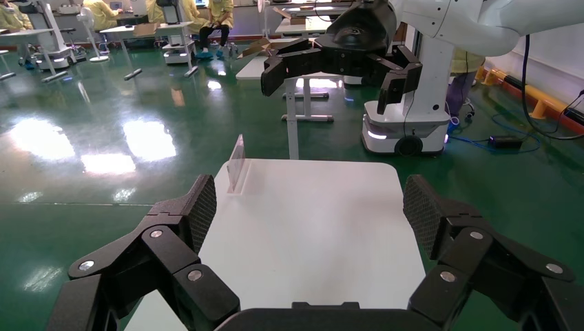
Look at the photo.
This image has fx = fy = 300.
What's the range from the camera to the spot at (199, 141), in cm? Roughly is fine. 221 cm
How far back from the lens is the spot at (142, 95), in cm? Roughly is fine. 294 cm
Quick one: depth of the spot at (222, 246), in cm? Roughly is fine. 56 cm
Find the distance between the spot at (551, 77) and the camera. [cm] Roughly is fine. 192 cm
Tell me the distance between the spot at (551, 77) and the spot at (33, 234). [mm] 3106 mm
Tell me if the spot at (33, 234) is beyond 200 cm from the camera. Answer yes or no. No
